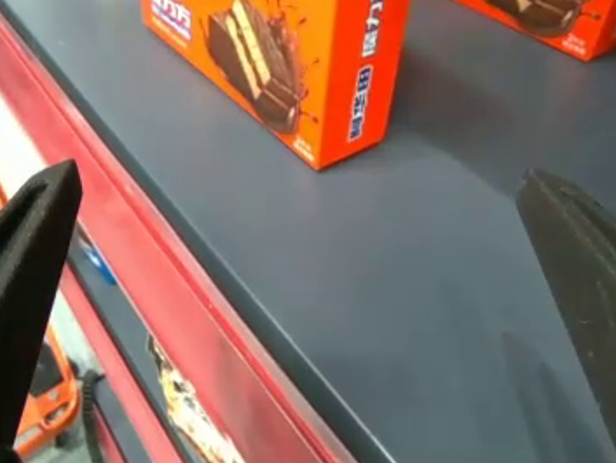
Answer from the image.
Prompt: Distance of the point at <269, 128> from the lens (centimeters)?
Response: From where the picture was taken, the point at <269, 128> is about 28.9 cm away.

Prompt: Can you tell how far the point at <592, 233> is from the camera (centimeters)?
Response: In this image, the depth of the point at <592, 233> is roughly 10.5 cm.

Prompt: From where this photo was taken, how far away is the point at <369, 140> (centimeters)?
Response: The camera sees the point at <369, 140> at a depth of 28.0 cm.

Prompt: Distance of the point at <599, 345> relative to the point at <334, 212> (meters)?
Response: Measured in 3D, the distance from the point at <334, 212> to the point at <599, 345> is 0.162 m.

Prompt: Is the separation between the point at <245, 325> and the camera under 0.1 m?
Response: No.

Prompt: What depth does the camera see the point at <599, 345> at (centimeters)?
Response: From where the picture was taken, the point at <599, 345> is about 10.1 cm away.

